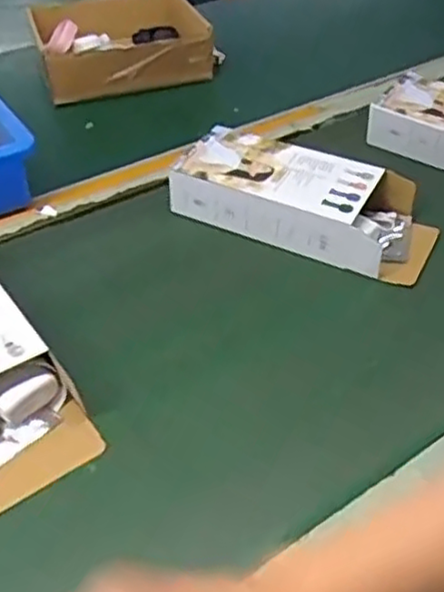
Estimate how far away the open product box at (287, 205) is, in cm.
67.2
